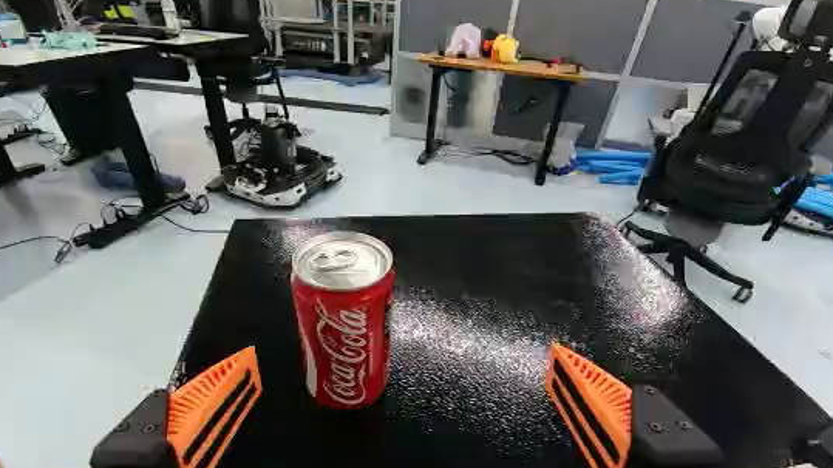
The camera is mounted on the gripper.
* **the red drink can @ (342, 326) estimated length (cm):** 11.6
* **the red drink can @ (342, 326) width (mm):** 53
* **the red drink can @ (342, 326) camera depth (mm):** 207
